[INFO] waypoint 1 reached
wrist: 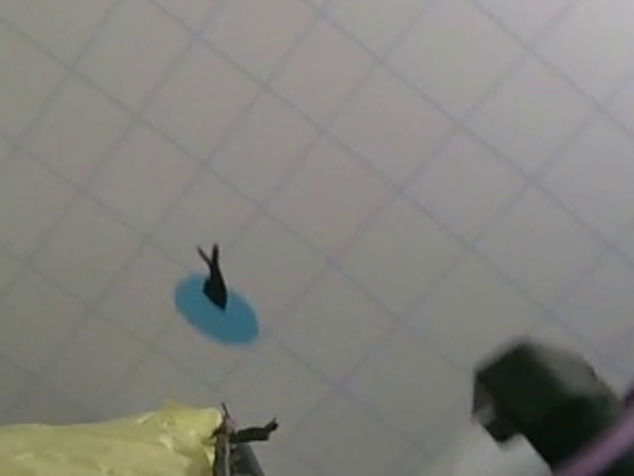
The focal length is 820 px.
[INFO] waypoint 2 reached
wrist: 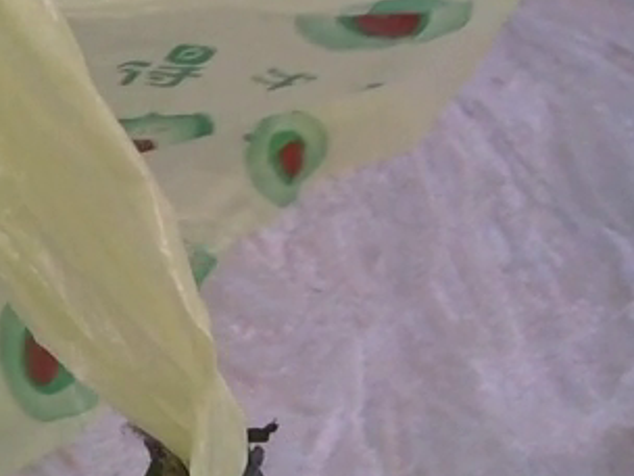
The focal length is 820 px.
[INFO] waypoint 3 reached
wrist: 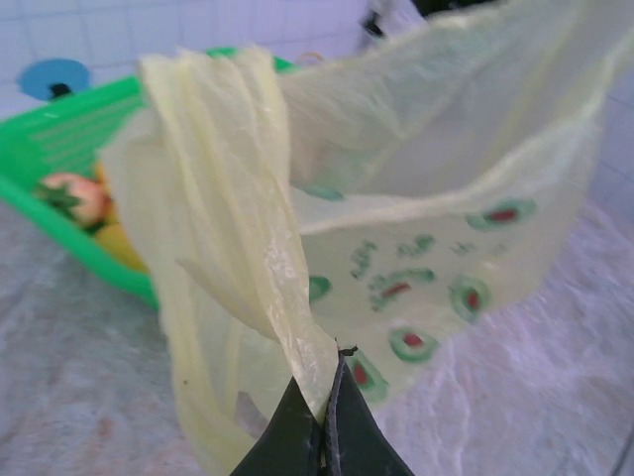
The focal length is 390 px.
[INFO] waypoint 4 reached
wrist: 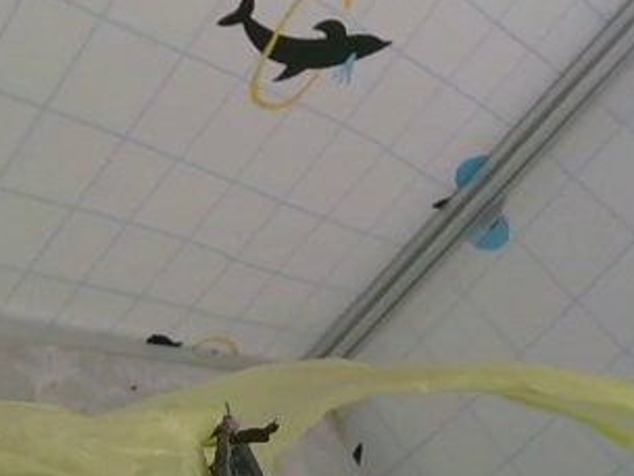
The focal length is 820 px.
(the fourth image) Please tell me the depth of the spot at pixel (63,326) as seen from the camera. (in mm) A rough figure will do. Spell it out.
seven hundred sixty-two millimetres
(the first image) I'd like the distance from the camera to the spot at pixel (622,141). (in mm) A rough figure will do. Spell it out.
six hundred eighty-three millimetres
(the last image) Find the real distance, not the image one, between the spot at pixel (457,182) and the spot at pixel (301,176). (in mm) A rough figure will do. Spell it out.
two hundred twenty-five millimetres
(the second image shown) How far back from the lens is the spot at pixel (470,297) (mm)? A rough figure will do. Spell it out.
four hundred fourteen millimetres
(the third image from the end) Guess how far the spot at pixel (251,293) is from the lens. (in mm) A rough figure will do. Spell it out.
three hundred fifty-seven millimetres
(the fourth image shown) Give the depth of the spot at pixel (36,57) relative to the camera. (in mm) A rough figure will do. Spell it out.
five hundred sixty millimetres
